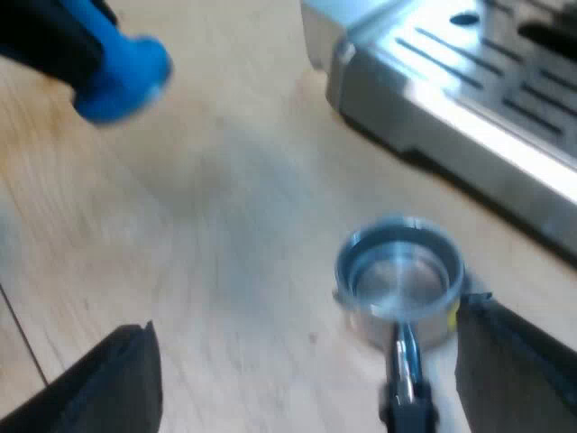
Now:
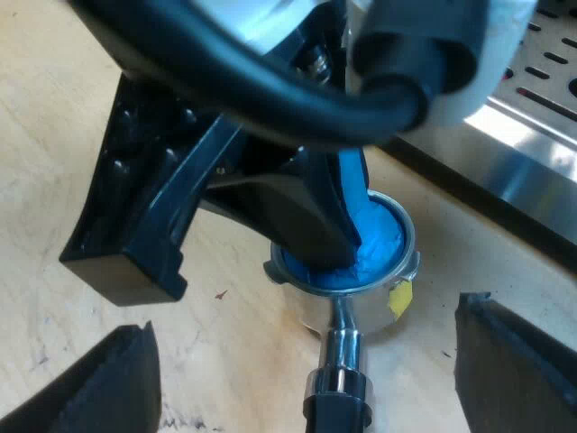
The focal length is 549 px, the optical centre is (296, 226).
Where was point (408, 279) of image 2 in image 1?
hidden
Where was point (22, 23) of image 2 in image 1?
hidden
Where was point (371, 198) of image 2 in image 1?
moved
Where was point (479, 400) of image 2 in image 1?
on the gripper
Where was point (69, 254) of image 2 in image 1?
moved
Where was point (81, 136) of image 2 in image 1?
[181, 177]
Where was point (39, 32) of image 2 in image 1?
hidden
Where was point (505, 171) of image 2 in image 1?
out of view
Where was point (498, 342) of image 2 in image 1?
on the gripper
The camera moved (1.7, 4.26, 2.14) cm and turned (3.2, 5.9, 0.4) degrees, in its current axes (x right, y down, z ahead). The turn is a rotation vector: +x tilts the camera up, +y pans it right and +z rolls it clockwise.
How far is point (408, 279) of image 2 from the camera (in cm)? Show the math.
Match in image 1: hidden, so can't triangulate
Depth ≈ 21.9 cm
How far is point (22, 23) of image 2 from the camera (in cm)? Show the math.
Match in image 1: hidden, so can't triangulate
Depth ≈ 42.6 cm
